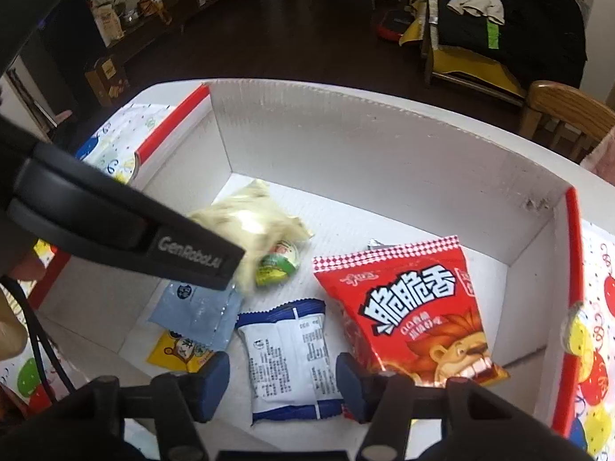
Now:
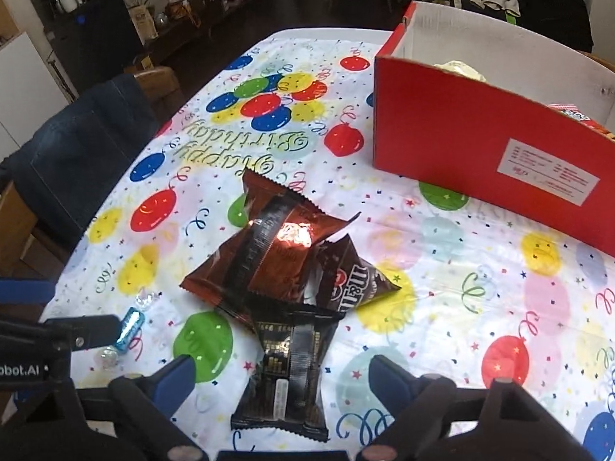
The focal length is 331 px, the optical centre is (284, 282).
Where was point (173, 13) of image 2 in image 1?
[143, 10]
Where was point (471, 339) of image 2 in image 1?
out of view
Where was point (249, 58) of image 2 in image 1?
[94, 141]
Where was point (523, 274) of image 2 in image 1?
out of view
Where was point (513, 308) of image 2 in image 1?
out of view
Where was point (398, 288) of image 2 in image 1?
out of view
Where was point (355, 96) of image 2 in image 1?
hidden
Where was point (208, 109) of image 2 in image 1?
hidden
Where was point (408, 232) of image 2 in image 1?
hidden
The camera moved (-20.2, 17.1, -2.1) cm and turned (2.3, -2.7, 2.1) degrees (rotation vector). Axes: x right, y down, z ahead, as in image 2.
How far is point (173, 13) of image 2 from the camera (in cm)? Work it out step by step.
Same point in image 1: (143, 10)
Lens distortion: too large to triangulate
Estimated depth ≈ 195.6 cm
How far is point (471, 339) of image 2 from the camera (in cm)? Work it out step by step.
Same point in image 1: out of view, so can't triangulate
Estimated depth ≈ 18.5 cm
